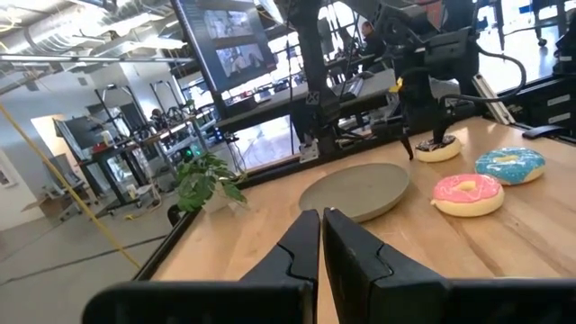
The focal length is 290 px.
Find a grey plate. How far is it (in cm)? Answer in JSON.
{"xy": [363, 189], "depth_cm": 53.2}
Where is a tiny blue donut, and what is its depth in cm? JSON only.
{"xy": [515, 165], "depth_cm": 40.1}
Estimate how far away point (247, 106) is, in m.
1.21
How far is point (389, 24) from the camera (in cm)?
48.0
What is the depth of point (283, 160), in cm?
83.1
